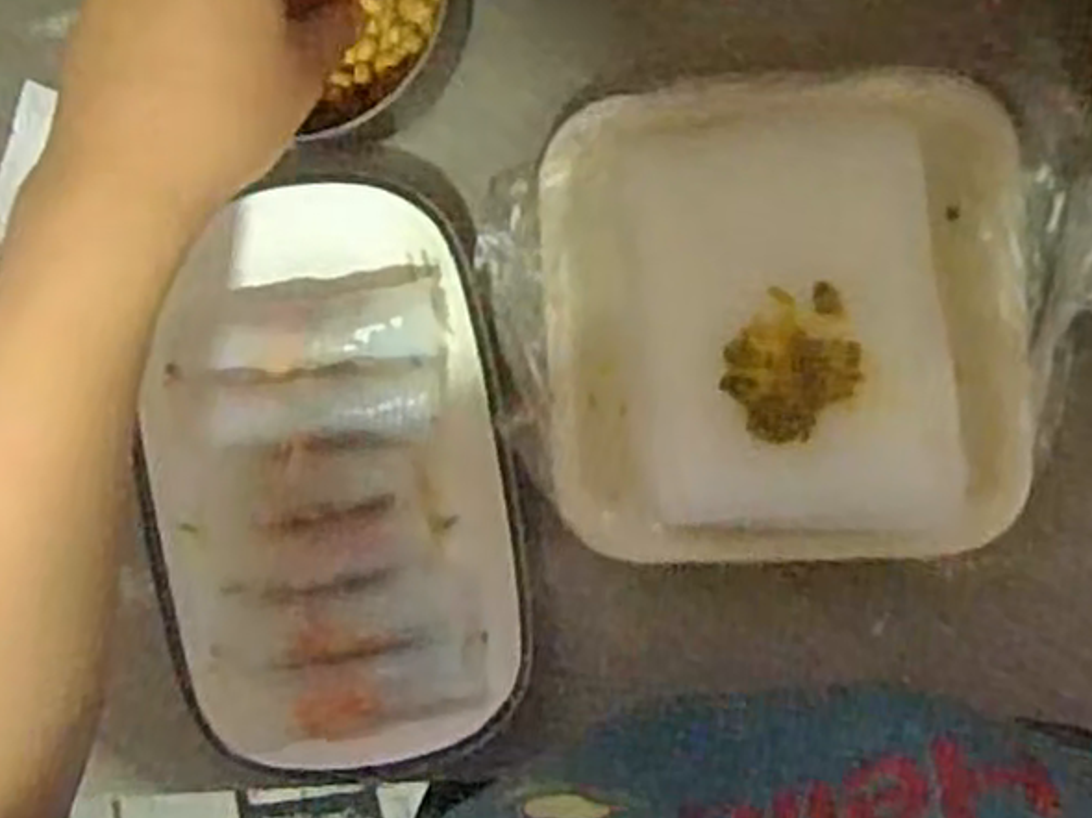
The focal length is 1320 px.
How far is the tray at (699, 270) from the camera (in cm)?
41.6
